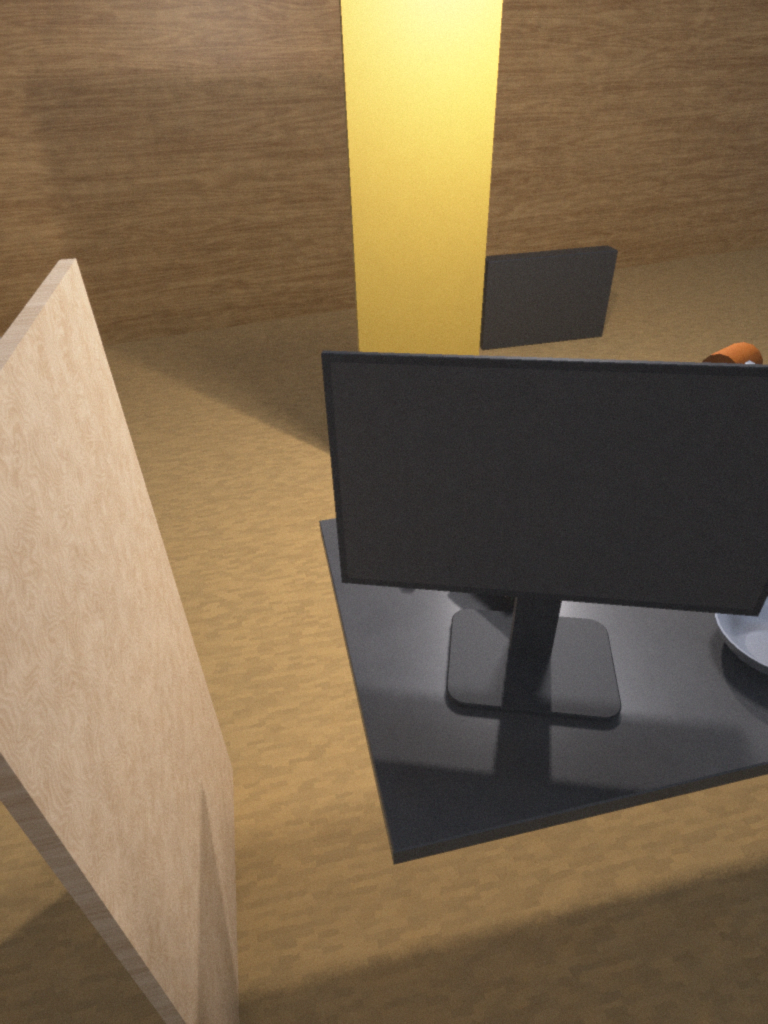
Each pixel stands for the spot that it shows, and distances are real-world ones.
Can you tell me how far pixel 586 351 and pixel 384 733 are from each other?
3172mm

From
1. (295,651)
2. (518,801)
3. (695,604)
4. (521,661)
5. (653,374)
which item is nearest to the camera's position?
(653,374)

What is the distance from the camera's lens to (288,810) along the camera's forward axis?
1.435m

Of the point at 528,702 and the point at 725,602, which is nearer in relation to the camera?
the point at 725,602

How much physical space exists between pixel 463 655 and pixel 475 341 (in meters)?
1.714

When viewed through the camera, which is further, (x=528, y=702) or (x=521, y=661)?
(x=521, y=661)

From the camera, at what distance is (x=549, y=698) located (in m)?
0.796

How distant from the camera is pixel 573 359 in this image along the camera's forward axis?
1.953 feet

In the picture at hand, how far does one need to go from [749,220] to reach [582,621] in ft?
17.578

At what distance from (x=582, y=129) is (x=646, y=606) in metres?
4.293

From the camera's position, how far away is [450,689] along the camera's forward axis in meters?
0.811

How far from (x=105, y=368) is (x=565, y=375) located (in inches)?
24.88

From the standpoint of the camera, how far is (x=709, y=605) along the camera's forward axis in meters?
0.744

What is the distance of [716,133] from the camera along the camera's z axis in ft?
14.421

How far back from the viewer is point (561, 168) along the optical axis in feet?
13.592

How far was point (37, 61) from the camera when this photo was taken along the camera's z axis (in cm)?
295.8

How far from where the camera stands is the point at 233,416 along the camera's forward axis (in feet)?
9.804

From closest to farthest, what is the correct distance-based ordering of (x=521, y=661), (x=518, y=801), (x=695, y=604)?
(x=518, y=801) → (x=695, y=604) → (x=521, y=661)

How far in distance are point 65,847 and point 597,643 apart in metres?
0.665

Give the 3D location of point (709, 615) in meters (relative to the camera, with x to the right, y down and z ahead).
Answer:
(0.476, 0.151, 0.916)

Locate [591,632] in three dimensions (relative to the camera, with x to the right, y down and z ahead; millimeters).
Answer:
(292, 170, 882)

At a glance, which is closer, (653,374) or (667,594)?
(653,374)

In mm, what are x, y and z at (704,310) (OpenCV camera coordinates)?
(2030, -1276, 3967)
